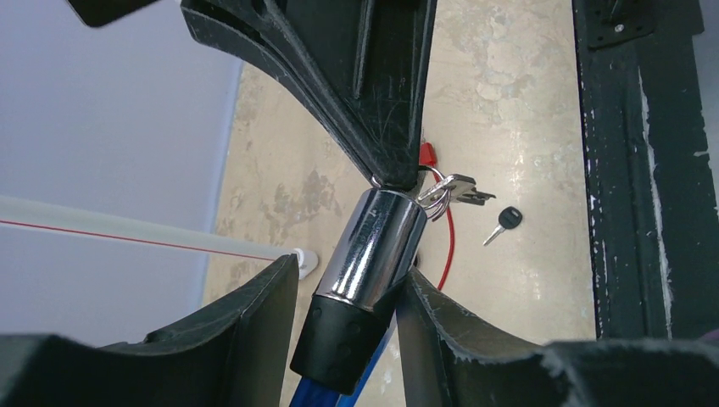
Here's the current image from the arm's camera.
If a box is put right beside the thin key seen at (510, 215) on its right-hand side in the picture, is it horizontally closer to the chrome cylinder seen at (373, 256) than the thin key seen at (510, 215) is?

no

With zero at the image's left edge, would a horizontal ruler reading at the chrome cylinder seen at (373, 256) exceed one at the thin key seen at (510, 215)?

no

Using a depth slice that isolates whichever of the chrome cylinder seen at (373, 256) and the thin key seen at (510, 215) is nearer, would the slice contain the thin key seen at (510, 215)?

no

